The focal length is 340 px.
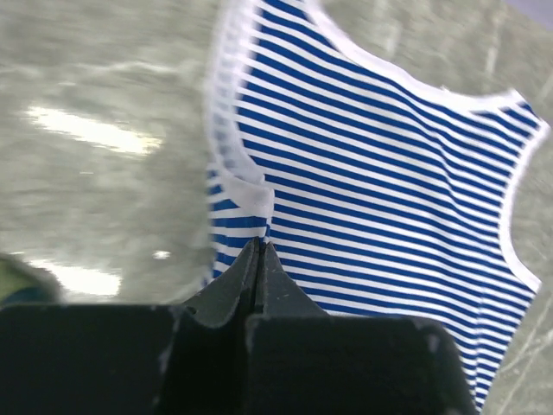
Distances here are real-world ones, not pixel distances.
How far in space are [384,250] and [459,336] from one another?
0.403 ft

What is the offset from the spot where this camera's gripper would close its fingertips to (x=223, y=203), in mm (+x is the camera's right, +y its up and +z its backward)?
(-29, 22, -80)

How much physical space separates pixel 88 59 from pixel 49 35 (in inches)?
0.89

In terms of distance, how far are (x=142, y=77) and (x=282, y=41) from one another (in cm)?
9.6

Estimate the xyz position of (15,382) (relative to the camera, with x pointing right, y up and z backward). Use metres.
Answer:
(-0.023, -0.015, -0.030)

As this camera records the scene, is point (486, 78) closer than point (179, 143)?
No

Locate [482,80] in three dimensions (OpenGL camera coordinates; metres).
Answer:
(0.178, 0.111, -0.287)

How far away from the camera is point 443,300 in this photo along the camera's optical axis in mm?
303

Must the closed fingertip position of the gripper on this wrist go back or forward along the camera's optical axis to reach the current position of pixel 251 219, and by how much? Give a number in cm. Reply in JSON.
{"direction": "forward", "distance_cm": 6.4}

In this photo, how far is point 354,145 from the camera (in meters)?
0.26

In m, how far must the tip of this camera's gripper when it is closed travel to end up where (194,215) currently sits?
0.10

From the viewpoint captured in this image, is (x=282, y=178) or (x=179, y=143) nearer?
(x=179, y=143)

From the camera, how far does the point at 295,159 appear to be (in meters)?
0.25

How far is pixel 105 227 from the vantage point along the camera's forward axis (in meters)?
0.22

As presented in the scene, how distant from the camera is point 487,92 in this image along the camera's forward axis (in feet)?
0.95

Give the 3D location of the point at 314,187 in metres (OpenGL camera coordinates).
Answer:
(0.030, 0.017, -0.254)

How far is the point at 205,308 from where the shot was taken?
0.08m

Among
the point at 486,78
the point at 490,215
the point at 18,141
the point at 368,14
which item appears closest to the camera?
the point at 18,141

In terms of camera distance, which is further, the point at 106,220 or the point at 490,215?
the point at 490,215

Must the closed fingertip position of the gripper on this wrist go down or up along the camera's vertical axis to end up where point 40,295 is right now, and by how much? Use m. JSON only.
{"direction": "down", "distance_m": 0.034}

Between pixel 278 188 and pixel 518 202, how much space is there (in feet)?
0.79

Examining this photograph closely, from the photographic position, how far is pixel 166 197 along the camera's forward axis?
0.23m

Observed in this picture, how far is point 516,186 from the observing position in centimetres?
31.5

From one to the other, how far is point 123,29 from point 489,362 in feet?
1.39

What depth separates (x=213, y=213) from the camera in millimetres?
237

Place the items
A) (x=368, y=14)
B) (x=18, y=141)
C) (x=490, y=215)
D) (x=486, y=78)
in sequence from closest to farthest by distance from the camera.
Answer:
(x=18, y=141)
(x=368, y=14)
(x=486, y=78)
(x=490, y=215)
